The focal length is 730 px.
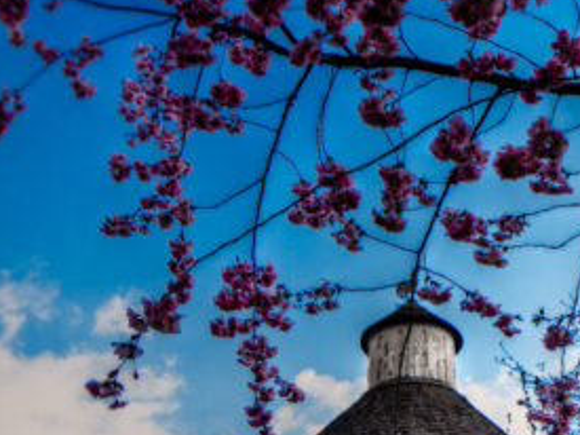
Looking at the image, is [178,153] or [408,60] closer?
[408,60]

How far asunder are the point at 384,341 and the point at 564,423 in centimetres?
997

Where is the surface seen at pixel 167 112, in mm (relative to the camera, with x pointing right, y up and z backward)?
(-1047, 903, -6805)

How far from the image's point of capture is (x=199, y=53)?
609 cm

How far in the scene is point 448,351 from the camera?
1639cm

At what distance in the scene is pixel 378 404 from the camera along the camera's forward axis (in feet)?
46.0

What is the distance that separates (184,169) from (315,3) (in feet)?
7.30

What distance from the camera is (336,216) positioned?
6.71 m

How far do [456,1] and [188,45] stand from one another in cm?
215

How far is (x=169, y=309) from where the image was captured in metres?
6.80

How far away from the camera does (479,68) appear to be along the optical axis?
544 cm

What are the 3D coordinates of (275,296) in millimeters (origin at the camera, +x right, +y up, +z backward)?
(-129, -785, -7240)

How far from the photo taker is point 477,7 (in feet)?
16.4

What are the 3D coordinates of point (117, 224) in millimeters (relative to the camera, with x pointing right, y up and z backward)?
(-1556, -88, -7041)

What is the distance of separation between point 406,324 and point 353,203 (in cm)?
1017

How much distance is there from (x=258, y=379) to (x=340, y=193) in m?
2.21

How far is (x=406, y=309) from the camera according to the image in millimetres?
16536

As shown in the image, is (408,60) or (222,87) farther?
(222,87)

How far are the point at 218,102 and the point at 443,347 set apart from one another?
11396 millimetres

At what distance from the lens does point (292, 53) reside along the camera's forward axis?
17.1 ft

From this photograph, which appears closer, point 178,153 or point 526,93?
point 526,93
